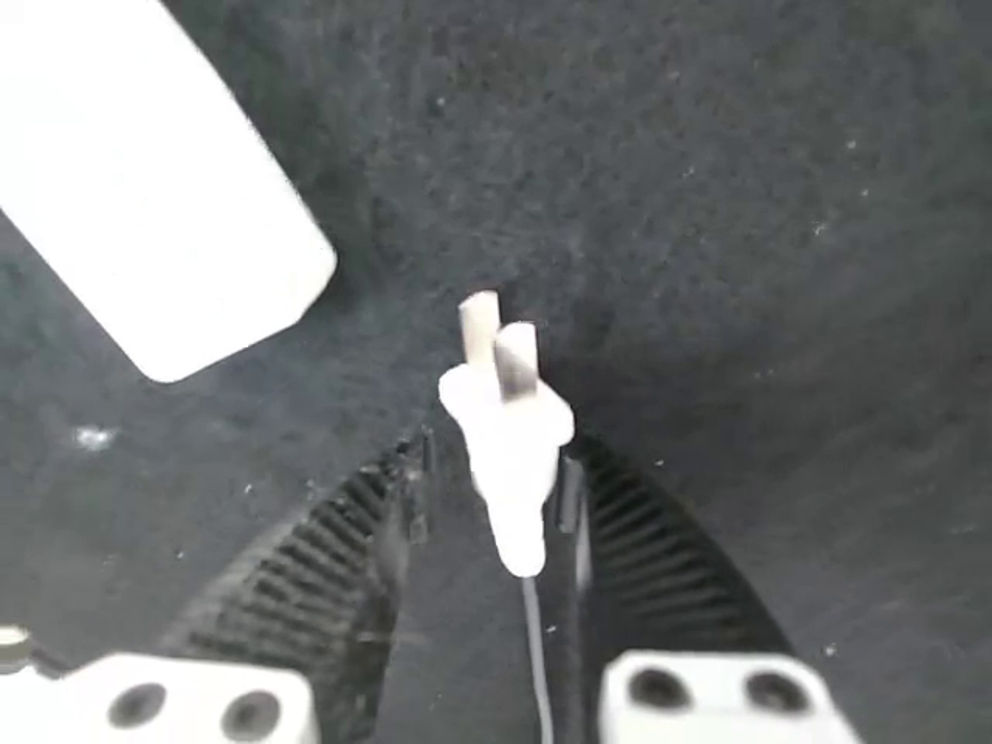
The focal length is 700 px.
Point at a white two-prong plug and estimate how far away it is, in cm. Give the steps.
Pixel: (515, 422)
Endpoints: (467, 449), (570, 410)
Size in the image = sqrt((570 - 467)^2 + (449 - 410)^2) = 110 px
Real size ≈ 1.9 cm
Distance from the camera = focal length * real size / size in the image = 700 * 1.9 / 110 = 12.1 cm
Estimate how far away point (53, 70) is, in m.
0.090
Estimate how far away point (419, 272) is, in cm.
11.5
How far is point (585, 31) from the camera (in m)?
0.096
